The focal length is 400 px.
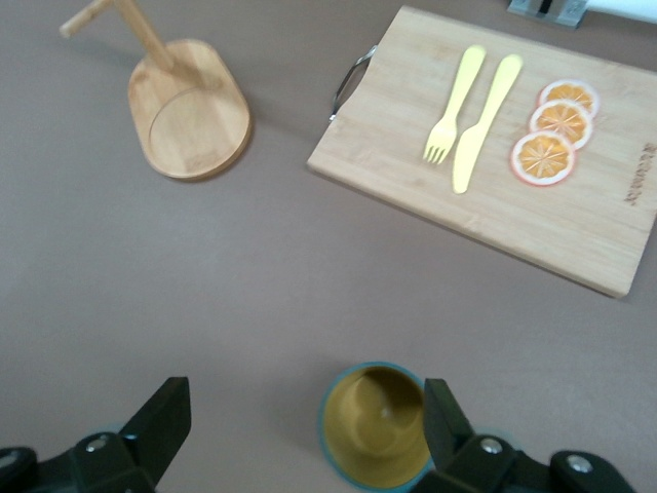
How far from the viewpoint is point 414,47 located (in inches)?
18.18

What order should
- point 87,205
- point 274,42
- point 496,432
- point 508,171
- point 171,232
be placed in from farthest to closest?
point 274,42
point 87,205
point 171,232
point 508,171
point 496,432

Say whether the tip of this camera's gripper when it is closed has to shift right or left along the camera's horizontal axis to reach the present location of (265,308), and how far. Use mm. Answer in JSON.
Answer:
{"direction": "left", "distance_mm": 57}

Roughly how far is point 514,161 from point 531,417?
0.237m

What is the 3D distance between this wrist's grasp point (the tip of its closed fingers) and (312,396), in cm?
21.5

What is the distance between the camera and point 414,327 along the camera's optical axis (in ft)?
1.225

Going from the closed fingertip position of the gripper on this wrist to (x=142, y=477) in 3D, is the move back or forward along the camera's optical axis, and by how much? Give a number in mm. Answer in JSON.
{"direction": "back", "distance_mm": 77}

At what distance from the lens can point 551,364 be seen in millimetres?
346

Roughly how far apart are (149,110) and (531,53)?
456 millimetres

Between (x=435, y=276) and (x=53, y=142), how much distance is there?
0.513 meters

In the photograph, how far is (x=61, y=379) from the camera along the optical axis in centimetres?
40.9

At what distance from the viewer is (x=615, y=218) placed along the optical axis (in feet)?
1.196

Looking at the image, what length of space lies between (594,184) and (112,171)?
536 millimetres

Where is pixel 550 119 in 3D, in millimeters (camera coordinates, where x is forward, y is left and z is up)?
(398, -221, 132)

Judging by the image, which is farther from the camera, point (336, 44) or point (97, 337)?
point (336, 44)

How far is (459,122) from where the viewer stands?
0.417 m

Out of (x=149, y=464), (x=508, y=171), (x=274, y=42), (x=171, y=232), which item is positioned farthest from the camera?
(x=274, y=42)

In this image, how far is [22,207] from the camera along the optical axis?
49.0 centimetres

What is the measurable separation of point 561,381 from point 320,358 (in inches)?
8.33

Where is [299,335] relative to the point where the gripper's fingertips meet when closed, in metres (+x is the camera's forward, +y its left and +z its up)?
(0.223, 0.021, -0.020)

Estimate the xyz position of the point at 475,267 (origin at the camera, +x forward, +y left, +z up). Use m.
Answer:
(0.384, -0.139, -0.016)

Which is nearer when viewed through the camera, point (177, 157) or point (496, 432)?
point (496, 432)

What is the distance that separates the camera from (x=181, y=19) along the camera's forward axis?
560 mm

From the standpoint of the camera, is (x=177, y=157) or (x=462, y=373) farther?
(x=177, y=157)

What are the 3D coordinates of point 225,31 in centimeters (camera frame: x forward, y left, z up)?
(53.8, 14.5, 29.9)

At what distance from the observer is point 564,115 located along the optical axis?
397 millimetres

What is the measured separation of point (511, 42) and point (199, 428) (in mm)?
523
